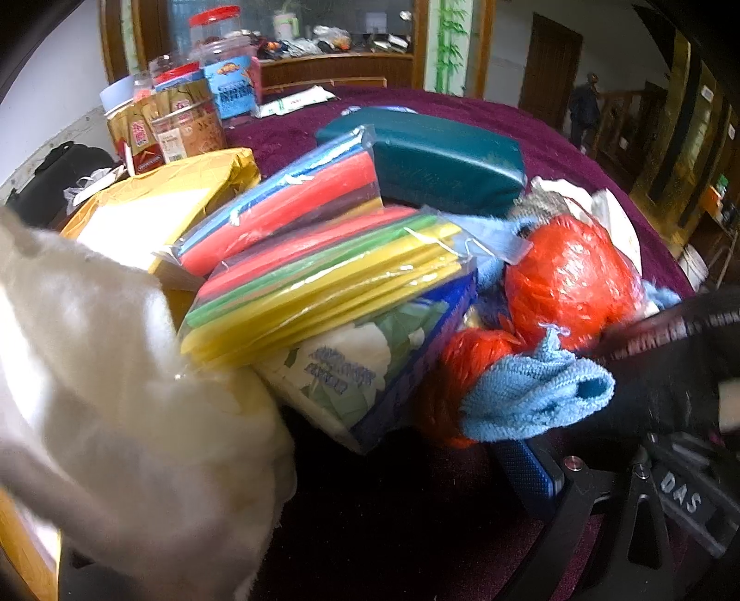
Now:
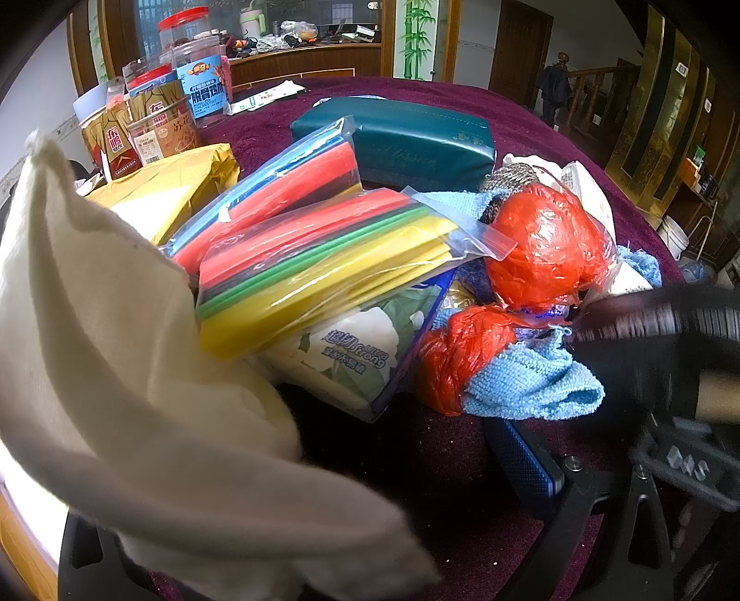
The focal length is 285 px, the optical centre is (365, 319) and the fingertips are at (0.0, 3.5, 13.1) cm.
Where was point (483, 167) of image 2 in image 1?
[512, 192]
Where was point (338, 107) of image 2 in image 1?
[366, 119]
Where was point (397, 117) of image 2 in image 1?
[426, 132]
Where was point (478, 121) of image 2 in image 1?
[507, 141]
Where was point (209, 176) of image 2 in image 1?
[228, 182]
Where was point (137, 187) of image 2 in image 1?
[157, 185]
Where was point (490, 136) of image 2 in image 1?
[519, 157]
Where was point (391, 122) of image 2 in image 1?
[419, 138]
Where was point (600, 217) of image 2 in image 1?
[628, 252]
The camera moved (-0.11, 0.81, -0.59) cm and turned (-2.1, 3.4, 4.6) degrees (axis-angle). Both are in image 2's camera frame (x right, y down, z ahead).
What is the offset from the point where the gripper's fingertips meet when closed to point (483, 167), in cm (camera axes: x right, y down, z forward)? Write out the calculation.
Same point in image 1: (512, 192)
Lens distortion: too large to triangulate
Depth ~ 15.7 cm
Right of the camera ~ 7.8 cm
Down from the camera ~ -10.0 cm
From the fingertips = (right, down, depth) - fingertips = (7.8, -10.0, 15.7) - (0.0, 3.5, 13.1) = (7.8, -13.5, 2.6) cm
Between the fingers? no
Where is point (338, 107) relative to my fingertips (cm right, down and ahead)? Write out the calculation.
Same point in image 1: (366, 119)
Lens distortion: too large to triangulate
Depth ~ 17.8 cm
Right of the camera ~ -2.1 cm
Down from the camera ~ -16.6 cm
From the fingertips = (right, down, depth) - fingertips = (-2.1, -16.6, 17.8) - (0.0, 3.5, 13.1) = (-2.1, -20.1, 4.7) cm
Between the fingers? no
